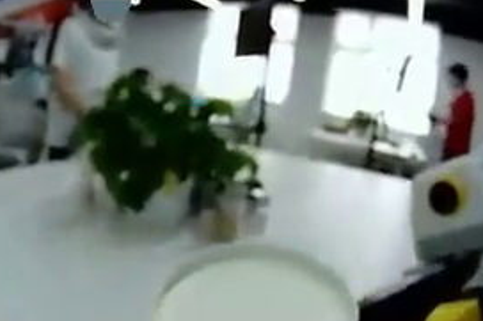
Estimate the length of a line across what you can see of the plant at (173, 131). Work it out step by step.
Actual span ~ 30.6 cm
Edge pixels: (94, 166), (231, 107)
Span in the image = sqrt((231 - 94)**2 + (166 - 107)**2) = 149 px
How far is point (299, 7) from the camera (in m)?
5.34
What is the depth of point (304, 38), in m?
5.37
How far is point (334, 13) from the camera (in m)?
5.13
